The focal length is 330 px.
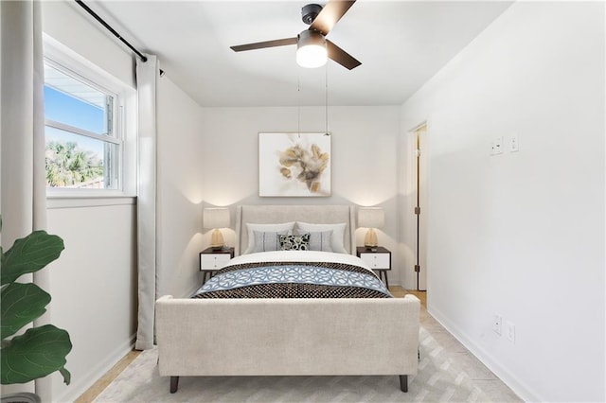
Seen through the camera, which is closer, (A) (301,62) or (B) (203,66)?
(A) (301,62)

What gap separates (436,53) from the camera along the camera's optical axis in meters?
2.82

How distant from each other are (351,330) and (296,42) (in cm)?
185

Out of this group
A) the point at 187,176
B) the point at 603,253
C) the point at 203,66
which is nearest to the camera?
the point at 603,253

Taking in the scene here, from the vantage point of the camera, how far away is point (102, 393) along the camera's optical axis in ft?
6.95

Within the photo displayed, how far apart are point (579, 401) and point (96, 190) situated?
10.5 ft

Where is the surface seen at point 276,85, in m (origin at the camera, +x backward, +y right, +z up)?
(-3.62, -0.28, 1.27)

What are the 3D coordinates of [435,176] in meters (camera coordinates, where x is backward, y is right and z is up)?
(-3.40, 1.35, 0.26)

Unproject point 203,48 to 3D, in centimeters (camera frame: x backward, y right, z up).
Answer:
(-270, -81, 124)

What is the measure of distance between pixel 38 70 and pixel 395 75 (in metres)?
2.87

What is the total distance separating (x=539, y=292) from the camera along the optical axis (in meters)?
1.92

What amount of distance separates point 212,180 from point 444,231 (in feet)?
9.74

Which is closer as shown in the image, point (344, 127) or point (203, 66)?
point (203, 66)

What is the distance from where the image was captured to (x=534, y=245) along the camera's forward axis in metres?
1.96

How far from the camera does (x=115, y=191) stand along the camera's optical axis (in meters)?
2.68

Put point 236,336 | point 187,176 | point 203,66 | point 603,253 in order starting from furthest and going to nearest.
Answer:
point 187,176 → point 203,66 → point 236,336 → point 603,253

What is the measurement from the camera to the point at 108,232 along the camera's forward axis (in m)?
2.42

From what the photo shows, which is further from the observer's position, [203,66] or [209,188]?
[209,188]

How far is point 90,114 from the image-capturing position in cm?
241

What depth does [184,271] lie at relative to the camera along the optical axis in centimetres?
384

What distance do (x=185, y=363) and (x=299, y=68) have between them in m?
2.61

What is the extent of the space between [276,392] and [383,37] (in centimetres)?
262

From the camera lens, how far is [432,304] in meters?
3.45
